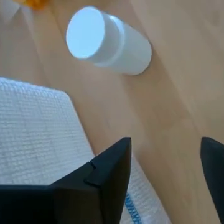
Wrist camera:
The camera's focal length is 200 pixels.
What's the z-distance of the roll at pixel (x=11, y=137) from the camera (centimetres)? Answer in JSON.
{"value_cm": 18.3}
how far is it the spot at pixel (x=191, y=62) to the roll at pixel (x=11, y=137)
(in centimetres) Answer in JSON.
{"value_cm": 16.9}
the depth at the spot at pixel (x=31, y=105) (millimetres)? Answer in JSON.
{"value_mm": 211}
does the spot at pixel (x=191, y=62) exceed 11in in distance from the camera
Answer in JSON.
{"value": false}
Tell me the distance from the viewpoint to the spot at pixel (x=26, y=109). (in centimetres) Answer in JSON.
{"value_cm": 20.5}
